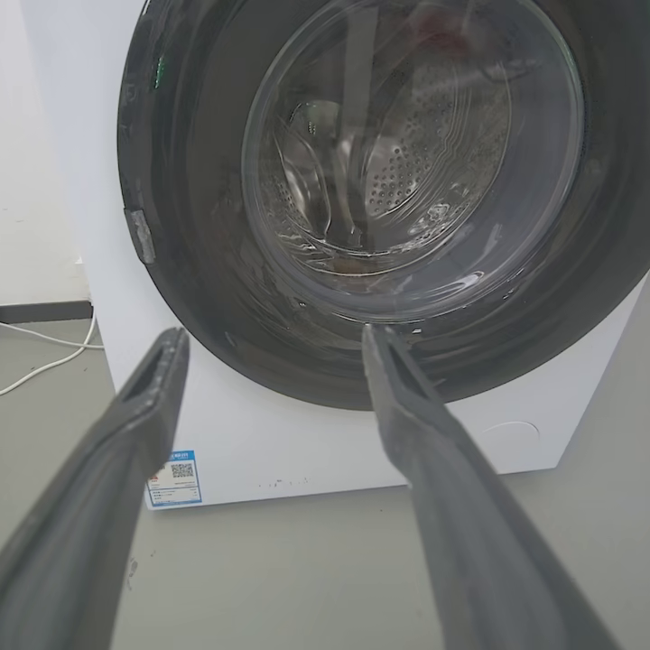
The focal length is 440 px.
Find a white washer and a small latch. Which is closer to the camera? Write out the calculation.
White washer: at (253, 443), depth ≈ 58.5 cm
Small latch: at (141, 237), depth ≈ 38.5 cm
Comparison: 38.5 < 58.5
Closer: small latch
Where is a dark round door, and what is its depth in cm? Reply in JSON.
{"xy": [631, 227], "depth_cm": 41.2}
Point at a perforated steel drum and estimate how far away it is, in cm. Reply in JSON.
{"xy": [405, 171], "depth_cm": 47.1}
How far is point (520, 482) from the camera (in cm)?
69.5
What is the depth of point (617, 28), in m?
0.332
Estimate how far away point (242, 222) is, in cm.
41.7
